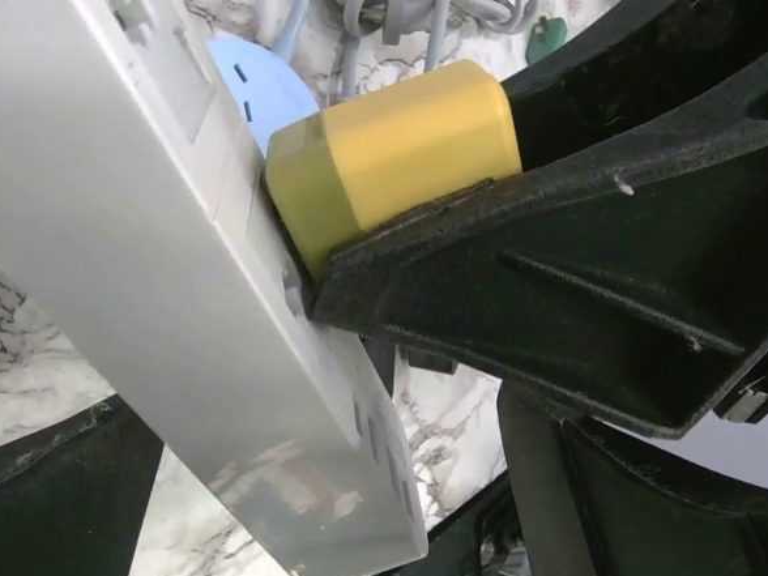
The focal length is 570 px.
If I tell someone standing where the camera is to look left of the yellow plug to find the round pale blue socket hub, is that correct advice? yes
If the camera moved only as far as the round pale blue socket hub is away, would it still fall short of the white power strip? no
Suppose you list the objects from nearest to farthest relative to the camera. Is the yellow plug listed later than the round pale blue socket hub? no
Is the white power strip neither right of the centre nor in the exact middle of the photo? yes
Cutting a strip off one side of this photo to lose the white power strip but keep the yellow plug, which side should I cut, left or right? left
